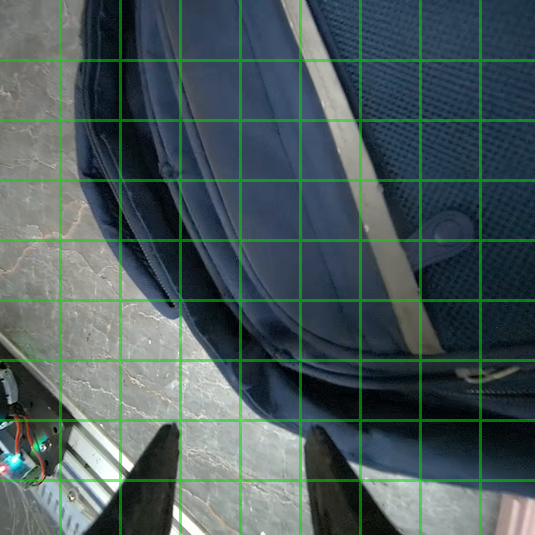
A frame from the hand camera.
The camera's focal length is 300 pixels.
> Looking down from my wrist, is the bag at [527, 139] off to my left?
no
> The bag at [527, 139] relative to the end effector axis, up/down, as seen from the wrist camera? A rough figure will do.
3 inches up
